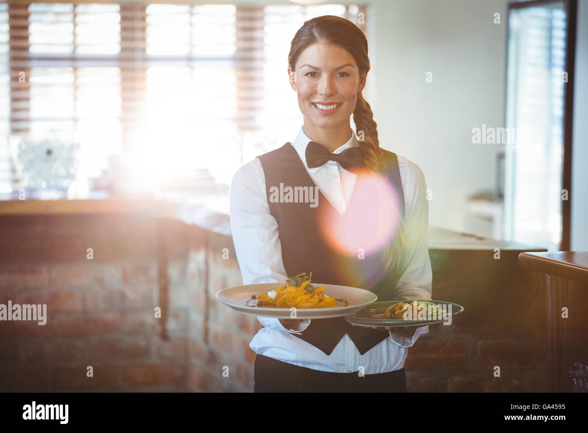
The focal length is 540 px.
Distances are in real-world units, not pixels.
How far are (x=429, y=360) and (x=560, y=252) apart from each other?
483 mm

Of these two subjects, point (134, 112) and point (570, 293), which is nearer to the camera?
point (570, 293)

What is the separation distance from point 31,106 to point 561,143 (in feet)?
12.9

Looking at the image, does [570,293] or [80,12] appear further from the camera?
[80,12]

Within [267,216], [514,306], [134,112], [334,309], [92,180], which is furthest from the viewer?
[134,112]

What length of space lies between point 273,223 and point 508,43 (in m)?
3.10

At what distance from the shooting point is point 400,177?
1.04 meters

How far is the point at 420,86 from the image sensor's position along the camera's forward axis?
4242 mm

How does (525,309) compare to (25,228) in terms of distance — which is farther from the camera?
(25,228)

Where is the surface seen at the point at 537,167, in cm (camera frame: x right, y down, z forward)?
(162, -33, 359)

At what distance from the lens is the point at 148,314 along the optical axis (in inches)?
75.5

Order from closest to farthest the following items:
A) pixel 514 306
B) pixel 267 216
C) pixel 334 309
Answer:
pixel 334 309 → pixel 267 216 → pixel 514 306

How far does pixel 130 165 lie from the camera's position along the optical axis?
2.30 m

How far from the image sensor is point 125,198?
181cm

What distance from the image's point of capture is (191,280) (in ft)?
6.28

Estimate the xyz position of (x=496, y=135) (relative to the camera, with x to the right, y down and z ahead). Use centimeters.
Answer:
(156, -63, 416)

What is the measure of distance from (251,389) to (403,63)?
3333 millimetres

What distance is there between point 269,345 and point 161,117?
376cm

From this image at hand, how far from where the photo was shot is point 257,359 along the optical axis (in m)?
1.09

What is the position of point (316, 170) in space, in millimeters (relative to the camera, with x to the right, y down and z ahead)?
(43, -88, 1030)

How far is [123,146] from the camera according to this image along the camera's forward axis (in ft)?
14.7

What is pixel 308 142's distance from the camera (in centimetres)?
103

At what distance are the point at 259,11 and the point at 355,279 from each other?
383cm
